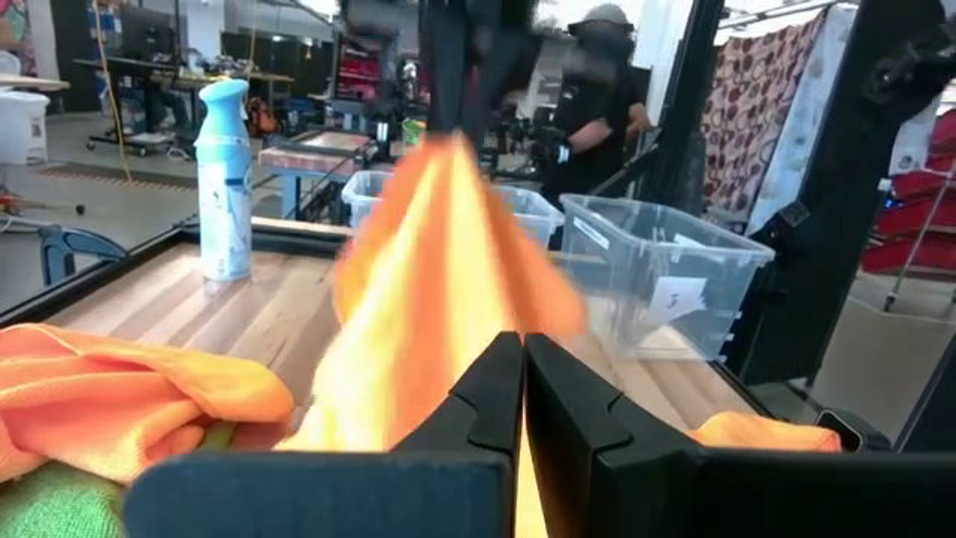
fingertips to the orange microfiber towel at (732, 431), forward component along the tool axis only? Give it in centimeters. Roughly is fine.
Answer: 25
Estimate the sideways and vertical offset of the orange microfiber towel at (732, 431) from the gripper's line of sight. Give it in centimeters. Roughly is fine.
Answer: 21 to the right, then 21 down
